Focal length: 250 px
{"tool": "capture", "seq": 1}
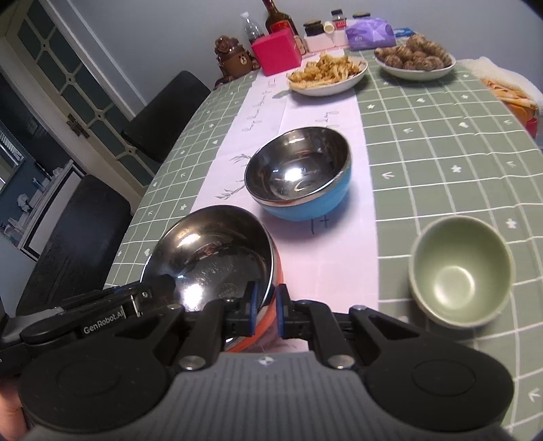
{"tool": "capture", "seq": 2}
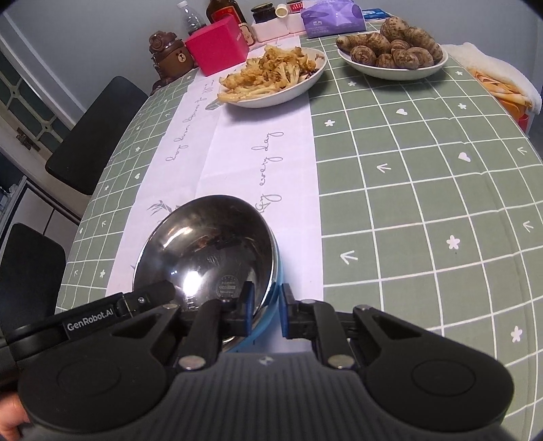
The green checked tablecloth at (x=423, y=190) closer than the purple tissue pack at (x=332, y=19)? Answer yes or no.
Yes.
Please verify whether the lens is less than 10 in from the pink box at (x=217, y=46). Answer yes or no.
No.
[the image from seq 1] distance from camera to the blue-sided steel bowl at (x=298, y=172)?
12.3 in.
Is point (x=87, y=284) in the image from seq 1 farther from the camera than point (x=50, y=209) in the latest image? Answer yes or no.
No.
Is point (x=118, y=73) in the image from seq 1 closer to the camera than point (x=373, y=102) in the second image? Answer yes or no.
No.
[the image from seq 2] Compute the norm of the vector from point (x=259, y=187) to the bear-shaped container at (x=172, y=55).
24.6 in.
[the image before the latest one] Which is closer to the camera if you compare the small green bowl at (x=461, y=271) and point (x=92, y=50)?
The small green bowl at (x=461, y=271).
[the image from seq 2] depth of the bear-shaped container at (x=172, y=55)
23.3 in.
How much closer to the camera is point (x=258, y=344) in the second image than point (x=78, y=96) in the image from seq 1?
37.9 in.
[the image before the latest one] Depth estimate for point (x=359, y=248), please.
10.3 in.
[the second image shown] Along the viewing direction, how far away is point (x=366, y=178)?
9.6 in.
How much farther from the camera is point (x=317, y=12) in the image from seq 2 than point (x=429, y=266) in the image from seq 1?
9.1 in.
